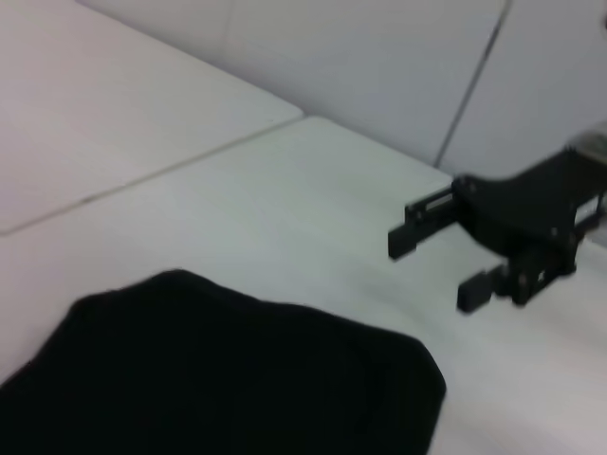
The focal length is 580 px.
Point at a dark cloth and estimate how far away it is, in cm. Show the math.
Location: (172, 364)
Endpoints: (29, 363), (433, 363)
Span in the image = 433 - 29 = 404 px
Actual span ≈ 26.7 cm
Distance from the camera = focal length × actual span / span in the image = 580 × 26.7 / 404 = 38.3 cm
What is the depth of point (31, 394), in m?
0.304
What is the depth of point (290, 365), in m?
0.380
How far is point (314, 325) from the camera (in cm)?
42.2
